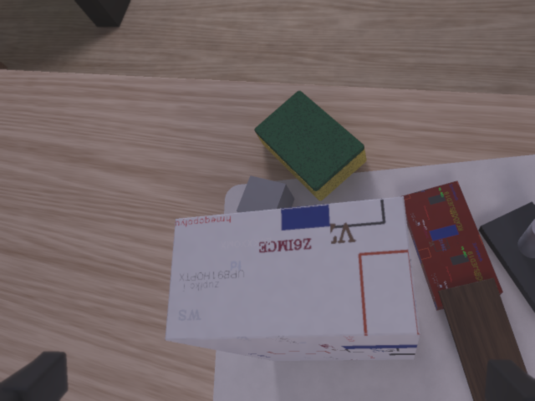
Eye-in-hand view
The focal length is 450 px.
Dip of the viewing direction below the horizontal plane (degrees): 63
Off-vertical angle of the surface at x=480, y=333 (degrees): 79
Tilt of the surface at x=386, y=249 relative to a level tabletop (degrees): 0
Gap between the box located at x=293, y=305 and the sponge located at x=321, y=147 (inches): 4
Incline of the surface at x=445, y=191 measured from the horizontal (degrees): 0
